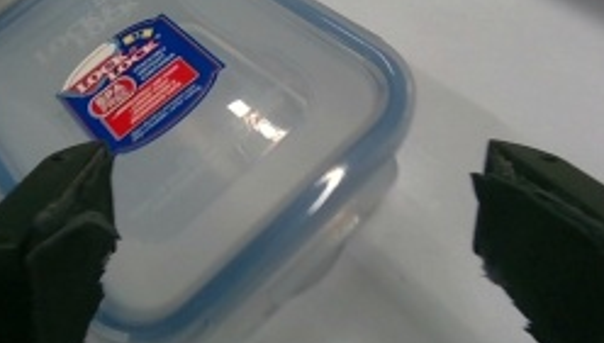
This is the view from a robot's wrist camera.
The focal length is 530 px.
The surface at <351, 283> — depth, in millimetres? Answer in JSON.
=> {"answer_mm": 152}
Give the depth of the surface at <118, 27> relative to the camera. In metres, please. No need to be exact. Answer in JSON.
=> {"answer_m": 0.14}
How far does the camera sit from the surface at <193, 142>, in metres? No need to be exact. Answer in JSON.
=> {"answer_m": 0.13}
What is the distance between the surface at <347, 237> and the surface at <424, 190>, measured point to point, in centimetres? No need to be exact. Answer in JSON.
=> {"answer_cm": 3}
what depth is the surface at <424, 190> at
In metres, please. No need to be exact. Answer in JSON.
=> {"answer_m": 0.16}
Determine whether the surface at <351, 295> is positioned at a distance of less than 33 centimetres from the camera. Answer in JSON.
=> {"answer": true}
